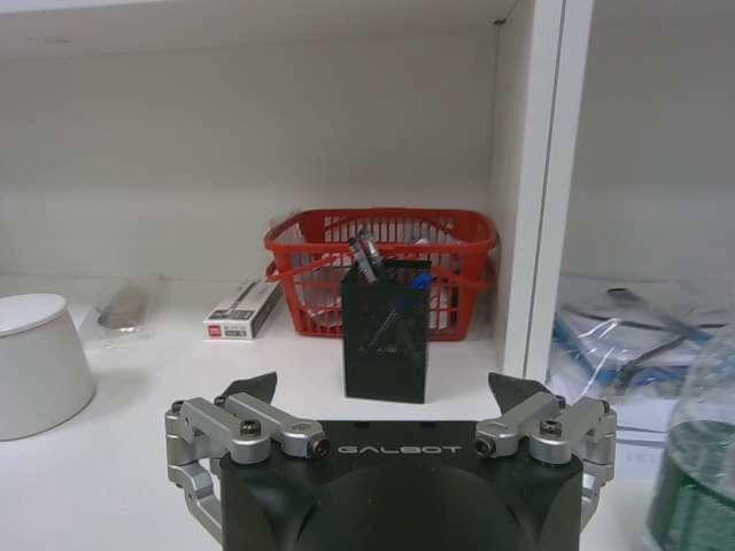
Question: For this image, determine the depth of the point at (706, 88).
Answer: About 50 cm.

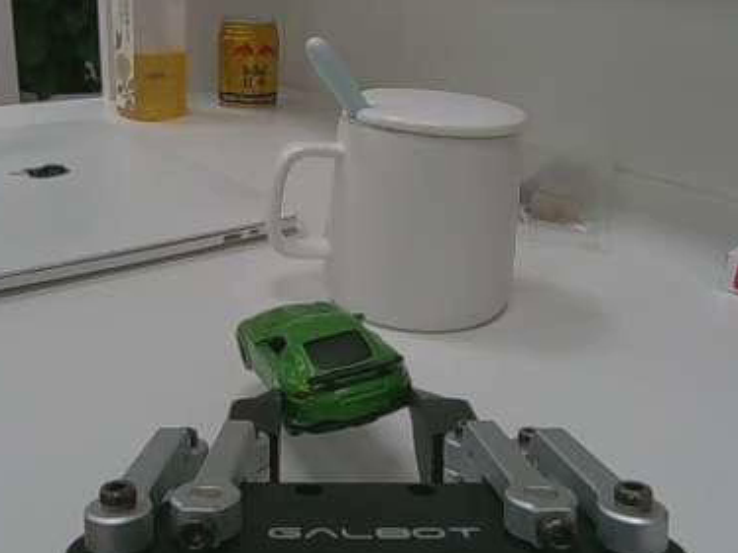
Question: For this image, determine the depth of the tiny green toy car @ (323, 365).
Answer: About 21 cm.

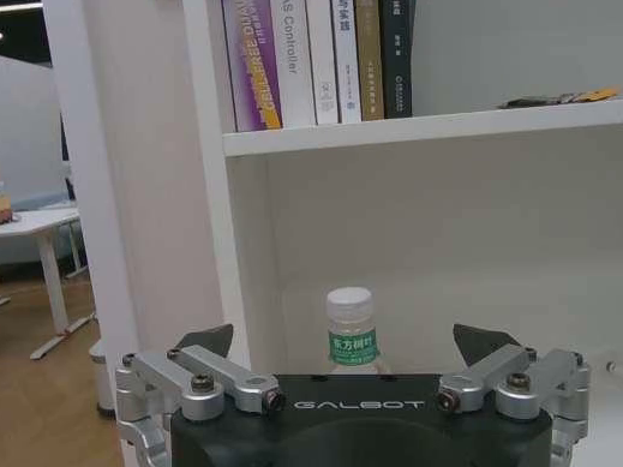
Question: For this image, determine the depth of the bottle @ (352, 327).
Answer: About 39 cm.

